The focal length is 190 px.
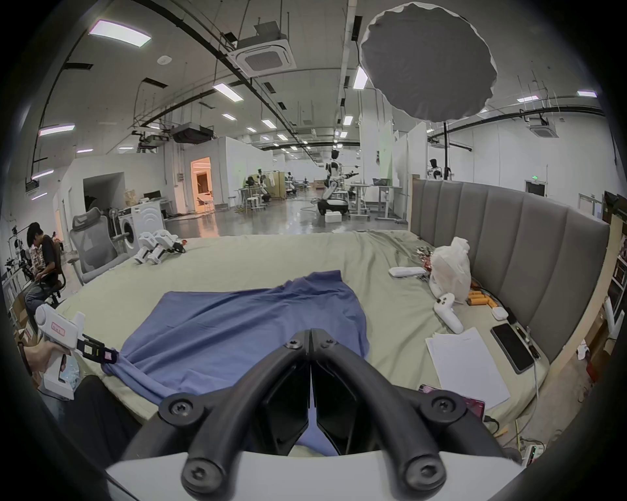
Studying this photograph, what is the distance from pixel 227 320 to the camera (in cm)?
43.7

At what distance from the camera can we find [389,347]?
34.4 cm

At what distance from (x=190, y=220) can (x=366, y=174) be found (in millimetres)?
5780

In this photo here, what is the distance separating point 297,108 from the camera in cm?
623.7

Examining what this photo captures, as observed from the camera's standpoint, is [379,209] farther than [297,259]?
Yes

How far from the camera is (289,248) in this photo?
37.08 inches

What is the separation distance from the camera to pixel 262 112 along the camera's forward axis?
579.8 cm

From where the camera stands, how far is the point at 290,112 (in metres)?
6.342

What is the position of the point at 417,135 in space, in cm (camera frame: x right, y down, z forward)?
(162.6, -181.4, 224.5)

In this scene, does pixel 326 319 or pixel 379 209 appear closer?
pixel 326 319

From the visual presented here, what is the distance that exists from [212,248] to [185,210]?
24.384 ft

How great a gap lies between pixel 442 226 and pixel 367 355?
0.725 metres

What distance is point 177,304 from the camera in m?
0.481

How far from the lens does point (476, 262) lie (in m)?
0.512

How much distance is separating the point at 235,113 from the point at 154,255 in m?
7.696

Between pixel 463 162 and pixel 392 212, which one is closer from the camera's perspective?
pixel 392 212

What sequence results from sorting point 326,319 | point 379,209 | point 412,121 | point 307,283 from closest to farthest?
point 326,319 < point 307,283 < point 379,209 < point 412,121

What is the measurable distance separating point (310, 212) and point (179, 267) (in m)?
4.175

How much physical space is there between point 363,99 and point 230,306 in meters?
6.882

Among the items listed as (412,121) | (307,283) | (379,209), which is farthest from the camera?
(412,121)

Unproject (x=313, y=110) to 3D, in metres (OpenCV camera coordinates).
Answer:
(-0.003, -5.796, 6.222)

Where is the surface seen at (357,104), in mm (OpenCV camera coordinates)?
(1596, -5350, 5289)

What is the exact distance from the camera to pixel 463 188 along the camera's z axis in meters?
0.565
